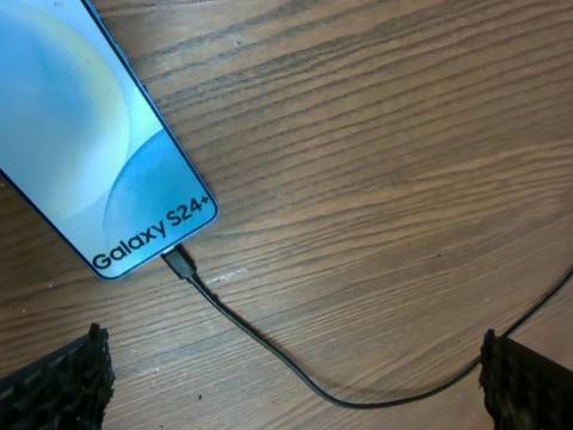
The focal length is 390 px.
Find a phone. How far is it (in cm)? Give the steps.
Pixel: (24, 73)
Endpoints: (1, 173), (122, 55)
Apparent size = √((122 − 1)² + (173 − 55)²) = 169 px
True size ≈ 7.6 cm
Depth = focal length × true size / apparent size = 390 × 7.6 / 169 = 17.5 cm
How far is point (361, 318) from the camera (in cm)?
30.5
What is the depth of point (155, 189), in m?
0.20
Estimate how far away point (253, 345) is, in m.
0.28
